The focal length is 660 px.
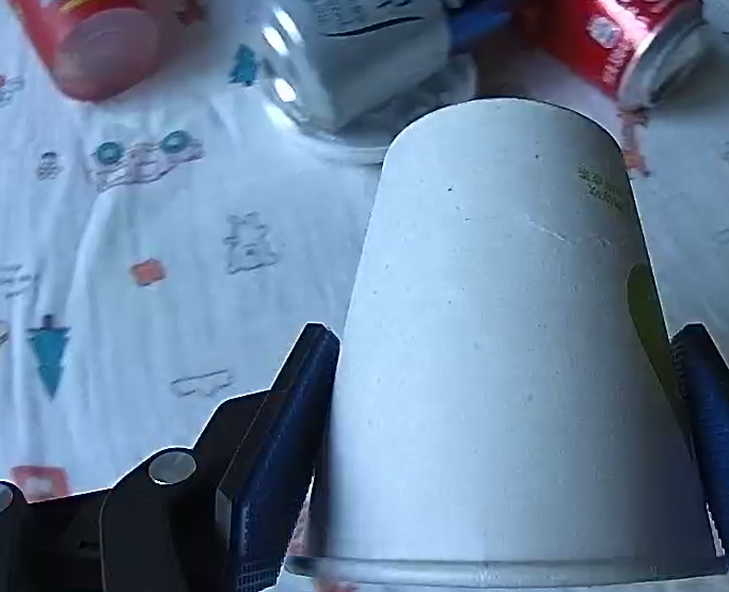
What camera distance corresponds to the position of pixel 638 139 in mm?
283

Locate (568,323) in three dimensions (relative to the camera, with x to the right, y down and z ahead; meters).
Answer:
(0.029, 0.004, 0.092)

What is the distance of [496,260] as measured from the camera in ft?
0.326

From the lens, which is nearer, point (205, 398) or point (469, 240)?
point (469, 240)

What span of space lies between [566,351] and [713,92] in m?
0.285

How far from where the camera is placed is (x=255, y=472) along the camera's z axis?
0.085 meters

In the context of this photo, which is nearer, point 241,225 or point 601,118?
point 241,225

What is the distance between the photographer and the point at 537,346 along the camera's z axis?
9.1cm

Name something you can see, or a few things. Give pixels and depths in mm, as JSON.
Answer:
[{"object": "white paper cup", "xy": [501, 354], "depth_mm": 91}, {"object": "silver-blue can", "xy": [384, 13], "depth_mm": 226}, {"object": "red can", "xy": [607, 4], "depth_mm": 250}]

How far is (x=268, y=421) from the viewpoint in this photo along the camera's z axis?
0.307 ft

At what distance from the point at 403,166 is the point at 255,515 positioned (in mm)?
69

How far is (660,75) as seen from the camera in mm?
256

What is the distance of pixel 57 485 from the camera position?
0.687 feet

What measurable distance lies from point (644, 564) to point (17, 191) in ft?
0.934

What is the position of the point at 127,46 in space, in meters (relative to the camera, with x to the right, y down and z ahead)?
(-0.114, -0.108, 0.276)

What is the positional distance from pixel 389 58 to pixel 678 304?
0.150m

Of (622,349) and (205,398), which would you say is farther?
(205,398)

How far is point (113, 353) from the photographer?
0.770ft
